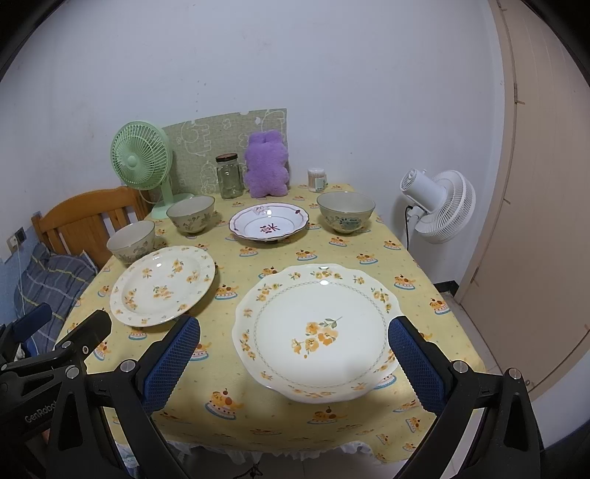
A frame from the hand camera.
Comparing point [176, 162] with point [140, 310], the nearer to the camera is point [140, 310].
In the comparison between point [283, 286] and point [262, 176], the closer to the camera is point [283, 286].
Point [245, 376] appears at a camera distance of 23.4 cm.
In camera coordinates, point [145, 359] has a depth of 6.7 cm.
The z-distance from the camera to point [475, 174] is 79.8 cm.
Measured point to point, point [145, 359] and point [245, 376] are 19.7 cm apart.
The distance from point [262, 176] to point [176, 162] is 34.8 cm.
